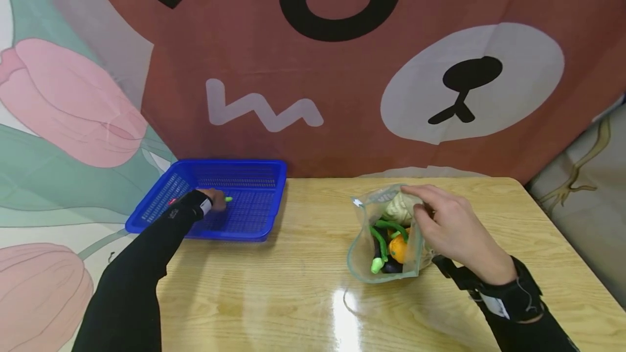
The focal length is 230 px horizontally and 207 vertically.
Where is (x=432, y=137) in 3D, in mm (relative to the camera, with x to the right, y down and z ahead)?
(300, -106, 571)

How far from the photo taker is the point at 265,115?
547mm

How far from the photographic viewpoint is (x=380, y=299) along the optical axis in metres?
0.474

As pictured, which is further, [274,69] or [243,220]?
[243,220]

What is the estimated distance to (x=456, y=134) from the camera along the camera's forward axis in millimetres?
564

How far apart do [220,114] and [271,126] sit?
0.130 m

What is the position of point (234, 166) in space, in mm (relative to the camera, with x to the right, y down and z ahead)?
(-223, -33, 671)

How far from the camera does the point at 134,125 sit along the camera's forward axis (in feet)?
1.801

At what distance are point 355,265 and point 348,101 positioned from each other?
36.4cm

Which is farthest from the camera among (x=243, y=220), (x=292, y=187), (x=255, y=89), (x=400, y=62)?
(x=292, y=187)

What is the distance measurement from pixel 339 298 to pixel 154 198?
0.535m

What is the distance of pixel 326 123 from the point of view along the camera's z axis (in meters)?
0.548

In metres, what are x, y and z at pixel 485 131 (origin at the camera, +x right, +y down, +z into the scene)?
(0.417, -0.118, 0.552)

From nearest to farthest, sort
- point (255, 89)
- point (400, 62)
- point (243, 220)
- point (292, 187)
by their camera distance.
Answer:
point (400, 62), point (255, 89), point (243, 220), point (292, 187)

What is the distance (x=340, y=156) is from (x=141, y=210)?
0.530m

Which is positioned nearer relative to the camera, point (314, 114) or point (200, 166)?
point (314, 114)

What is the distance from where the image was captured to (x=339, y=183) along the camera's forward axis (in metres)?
0.728

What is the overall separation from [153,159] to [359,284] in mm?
623

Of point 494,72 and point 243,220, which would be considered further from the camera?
point 243,220

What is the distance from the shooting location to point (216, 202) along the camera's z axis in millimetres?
564

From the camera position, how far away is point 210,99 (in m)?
0.547

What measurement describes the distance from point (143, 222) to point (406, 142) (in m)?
0.685

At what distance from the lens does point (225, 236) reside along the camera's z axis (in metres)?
0.538
